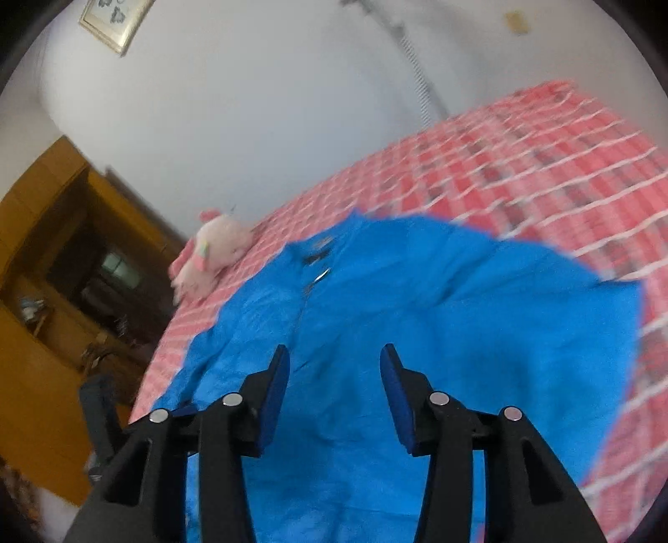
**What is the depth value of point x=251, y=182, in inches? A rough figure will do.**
48 in

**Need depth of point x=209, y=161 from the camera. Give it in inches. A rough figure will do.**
45 in

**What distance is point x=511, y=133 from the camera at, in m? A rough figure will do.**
0.31 m

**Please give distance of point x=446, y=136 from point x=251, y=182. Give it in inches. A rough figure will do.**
42 in

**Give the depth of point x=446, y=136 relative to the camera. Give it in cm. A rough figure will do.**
43 cm

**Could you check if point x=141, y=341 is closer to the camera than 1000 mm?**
no

